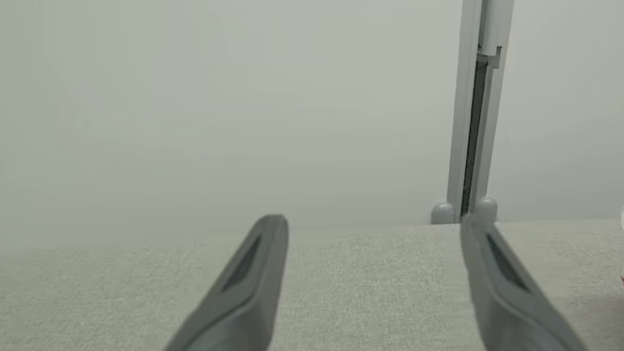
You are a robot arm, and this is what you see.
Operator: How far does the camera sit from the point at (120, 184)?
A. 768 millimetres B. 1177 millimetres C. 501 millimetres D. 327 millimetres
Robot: A
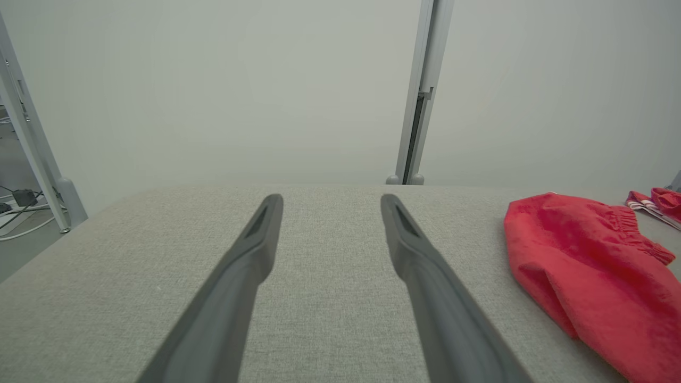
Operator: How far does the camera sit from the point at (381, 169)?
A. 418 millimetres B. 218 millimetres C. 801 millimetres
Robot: C
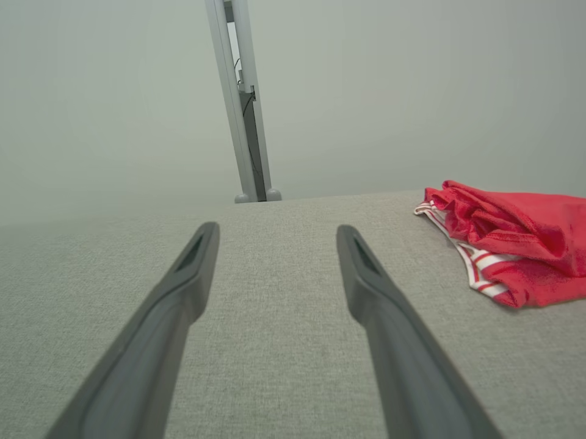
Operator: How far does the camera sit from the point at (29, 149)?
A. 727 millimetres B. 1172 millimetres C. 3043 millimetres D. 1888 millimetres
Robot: A
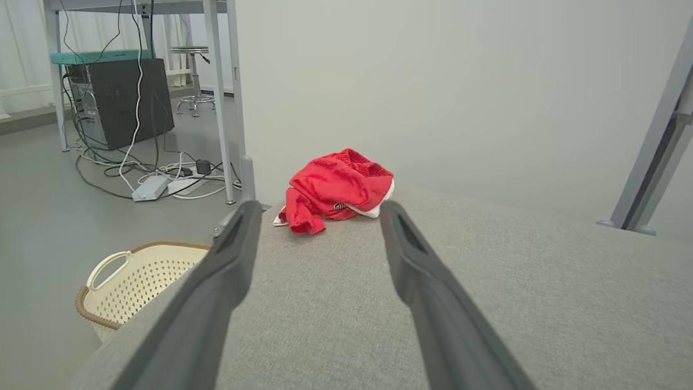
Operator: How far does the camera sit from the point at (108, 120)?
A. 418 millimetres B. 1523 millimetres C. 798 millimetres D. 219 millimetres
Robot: B
